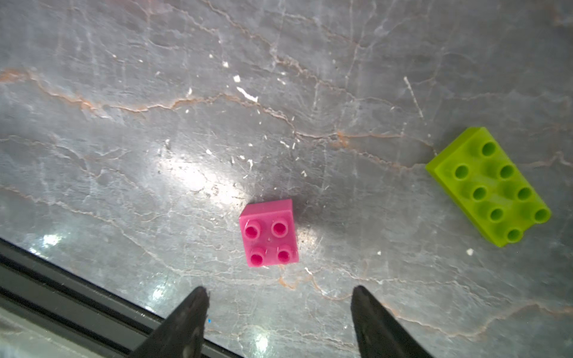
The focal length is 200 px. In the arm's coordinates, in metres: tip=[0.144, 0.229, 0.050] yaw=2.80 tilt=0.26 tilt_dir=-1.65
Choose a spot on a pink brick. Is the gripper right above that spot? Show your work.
Pink brick: at (269, 233)
Going straight down, the gripper lands at: (284, 264)
Offset right in the picture ~ -0.010 m
Offset up in the picture ~ 0.016 m
Picture right, in the arm's axes = (cos(yaw), sin(yaw)) = (cos(2.80), sin(2.80)) = (-0.942, 0.335)
Picture up, in the arm's axes = (-sin(yaw), cos(yaw)) = (-0.335, -0.942)
Move = offset right * picture right + offset up * picture up = -0.010 * (-0.942, 0.335) + 0.016 * (-0.335, -0.942) = (0.004, -0.018) m
Target = tip + move = (0.144, 0.229) + (0.004, -0.018) = (0.148, 0.211) m
Length of the move = sqrt(0.004**2 + (-0.018)**2) = 0.018 m
Lined up (within 0.02 m)? 0.018 < 0.02, so yes
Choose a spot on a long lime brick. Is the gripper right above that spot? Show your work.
Long lime brick: at (488, 186)
Going straight down, the gripper lands at: (284, 264)
Offset right in the picture ~ 0.111 m
Offset up in the picture ~ 0.044 m
Picture right, in the arm's axes = (cos(yaw), sin(yaw)) = (cos(2.80), sin(2.80)) = (-0.942, 0.335)
Picture up, in the arm's axes = (-sin(yaw), cos(yaw)) = (-0.335, -0.942)
Move = offset right * picture right + offset up * picture up = 0.111 * (-0.942, 0.335) + 0.044 * (-0.335, -0.942) = (-0.119, -0.004) m
Target = tip + move = (0.144, 0.229) + (-0.119, -0.004) = (0.025, 0.225) m
Length of the move = sqrt((-0.119)**2 + (-0.004)**2) = 0.119 m
Lined up (within 0.02 m)? 0.119 >= 0.02, so no
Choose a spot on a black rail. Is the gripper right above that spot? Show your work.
Black rail: at (62, 297)
Going straight down, the gripper lands at: (284, 264)
Offset right in the picture ~ -0.179 m
Offset up in the picture ~ -0.052 m
Picture right, in the arm's axes = (cos(yaw), sin(yaw)) = (cos(2.80), sin(2.80)) = (-0.942, 0.335)
Picture up, in the arm's axes = (-sin(yaw), cos(yaw)) = (-0.335, -0.942)
Move = offset right * picture right + offset up * picture up = -0.179 * (-0.942, 0.335) + (-0.052) * (-0.335, -0.942) = (0.186, -0.011) m
Target = tip + move = (0.144, 0.229) + (0.186, -0.011) = (0.330, 0.218) m
Length of the move = sqrt(0.186**2 + (-0.011)**2) = 0.186 m
Lined up (within 0.02 m)? 0.186 >= 0.02, so no
